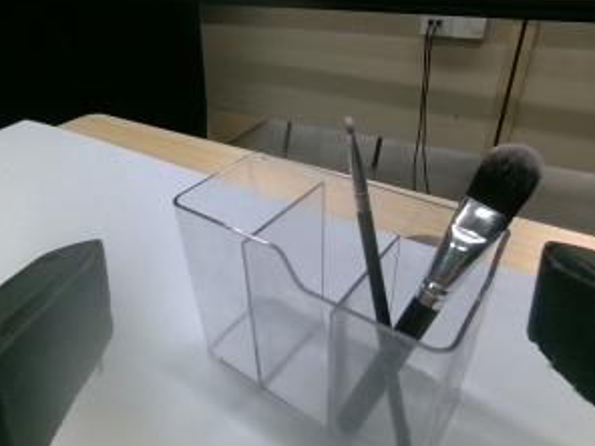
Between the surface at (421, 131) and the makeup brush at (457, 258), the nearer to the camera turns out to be the makeup brush at (457, 258).
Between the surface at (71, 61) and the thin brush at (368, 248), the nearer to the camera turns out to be the thin brush at (368, 248).
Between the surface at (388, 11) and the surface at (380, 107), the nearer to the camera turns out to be the surface at (388, 11).
